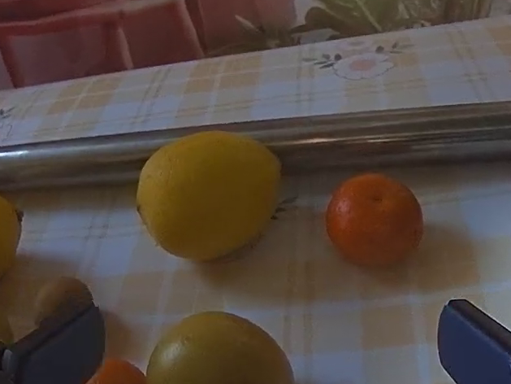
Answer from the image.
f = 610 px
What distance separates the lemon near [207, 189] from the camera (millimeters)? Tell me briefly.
The camera is 242mm from the lemon near [207, 189].

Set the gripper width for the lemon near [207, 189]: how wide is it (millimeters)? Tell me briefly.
Approximately 59mm.

